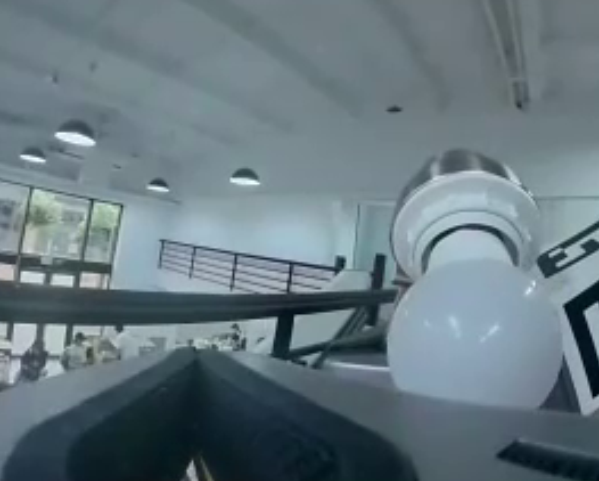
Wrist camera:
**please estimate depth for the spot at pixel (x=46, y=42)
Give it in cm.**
331.4

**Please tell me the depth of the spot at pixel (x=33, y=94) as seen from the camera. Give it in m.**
4.502

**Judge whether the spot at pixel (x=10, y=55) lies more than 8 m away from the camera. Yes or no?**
No.

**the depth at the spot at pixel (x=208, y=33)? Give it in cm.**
358.9

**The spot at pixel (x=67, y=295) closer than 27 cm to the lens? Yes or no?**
No.

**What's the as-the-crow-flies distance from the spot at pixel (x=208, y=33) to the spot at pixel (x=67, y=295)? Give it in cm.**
400.2

